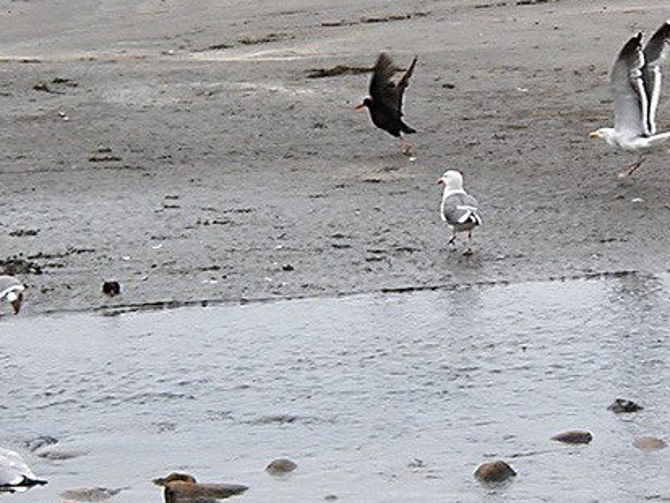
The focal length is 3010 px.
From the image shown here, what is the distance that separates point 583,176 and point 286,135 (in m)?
2.71

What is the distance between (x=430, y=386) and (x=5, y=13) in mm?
17788

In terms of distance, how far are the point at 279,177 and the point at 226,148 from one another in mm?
1289

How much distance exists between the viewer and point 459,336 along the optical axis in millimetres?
14964

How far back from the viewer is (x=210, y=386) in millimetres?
13676

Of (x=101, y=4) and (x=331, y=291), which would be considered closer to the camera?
(x=331, y=291)

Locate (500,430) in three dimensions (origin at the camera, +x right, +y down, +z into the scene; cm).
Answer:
(69, 74, 1250)

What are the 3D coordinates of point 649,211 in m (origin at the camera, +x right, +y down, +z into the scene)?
(2.02, -0.25, 19.32)

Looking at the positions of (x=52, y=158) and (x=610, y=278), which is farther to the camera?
(x=52, y=158)

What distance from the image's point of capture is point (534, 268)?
1726cm

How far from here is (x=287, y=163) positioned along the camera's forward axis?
21.3m

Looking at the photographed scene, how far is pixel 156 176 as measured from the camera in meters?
20.7

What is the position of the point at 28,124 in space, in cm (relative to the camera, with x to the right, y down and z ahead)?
(-231, -96, 2283)

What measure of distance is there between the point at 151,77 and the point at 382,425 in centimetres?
1300

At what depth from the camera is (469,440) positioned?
12305mm

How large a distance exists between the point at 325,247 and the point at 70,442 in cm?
546

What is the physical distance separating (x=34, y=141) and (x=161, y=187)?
2.16 meters

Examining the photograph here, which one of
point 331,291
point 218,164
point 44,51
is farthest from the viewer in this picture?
point 44,51

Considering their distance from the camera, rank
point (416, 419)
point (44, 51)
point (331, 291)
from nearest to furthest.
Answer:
point (416, 419) → point (331, 291) → point (44, 51)

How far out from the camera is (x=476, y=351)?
14517 millimetres

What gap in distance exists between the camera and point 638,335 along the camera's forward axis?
48.8 ft

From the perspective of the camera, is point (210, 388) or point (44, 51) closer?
point (210, 388)

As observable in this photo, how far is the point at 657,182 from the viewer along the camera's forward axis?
2045 cm
